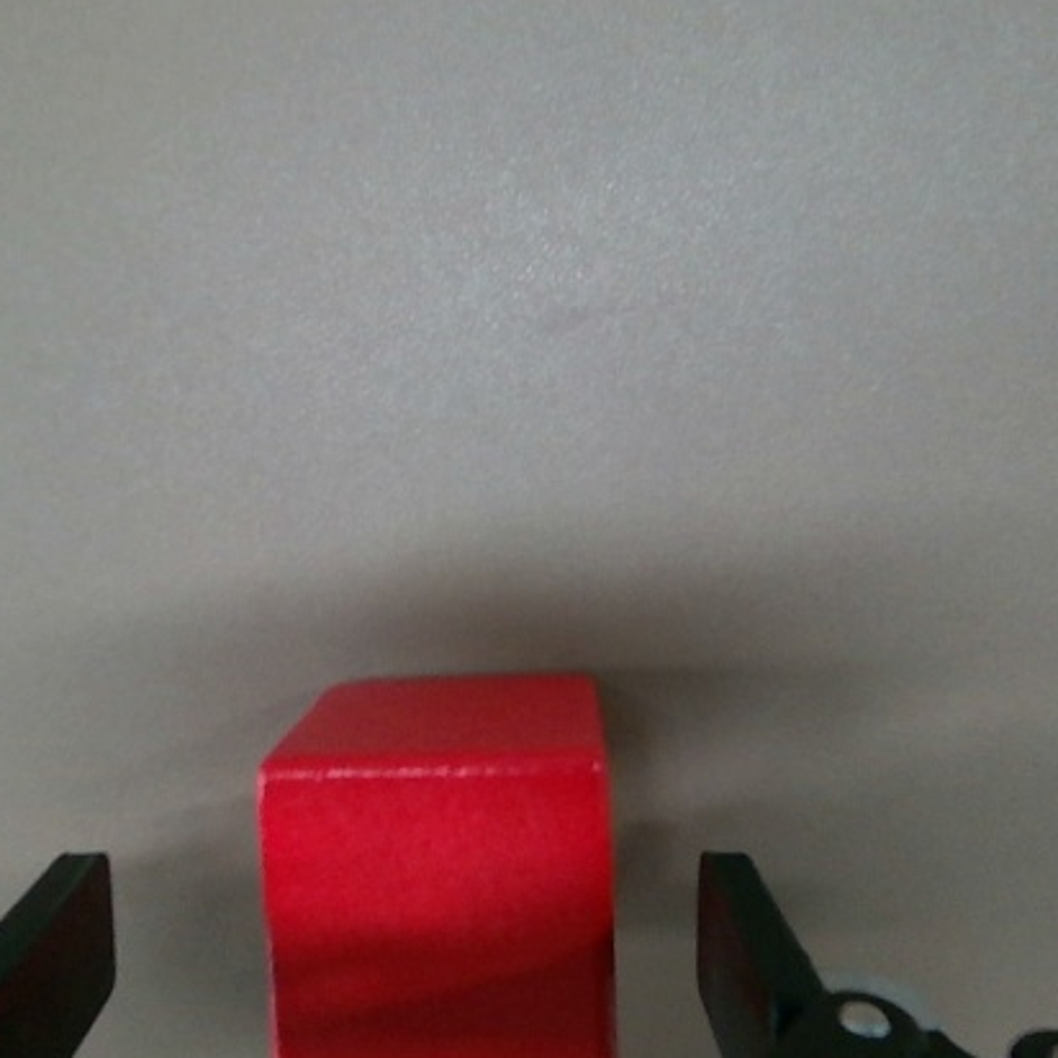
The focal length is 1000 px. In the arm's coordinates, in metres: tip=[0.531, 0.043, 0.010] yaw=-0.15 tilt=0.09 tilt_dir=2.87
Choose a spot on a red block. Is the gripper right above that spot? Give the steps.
Red block: at (440, 915)
Spot straight below the gripper: (407, 878)
Offset right in the picture ≈ 0.010 m
Offset up in the picture ≈ 0.014 m (as if seen from straight overhead; perspective puts the point's pixel below the landing spot)
Picture right, in the arm's axes = (cos(yaw), sin(yaw)) = (cos(-0.15), sin(-0.15)) = (0.989, -0.149)
Picture up, in the arm's axes = (-sin(yaw), cos(yaw)) = (0.149, 0.989)
Move = offset right * picture right + offset up * picture up = 0.010 * (0.989, -0.149) + 0.014 * (0.149, 0.989) = (0.012, 0.012) m
Target = tip + move = (0.531, 0.043) + (0.012, 0.012) = (0.543, 0.055) m
Length of the move = sqrt(0.012^2 + 0.012^2) = 0.017 m
Lined up (within 0.02 m)? 0.017 < 0.02, so yes
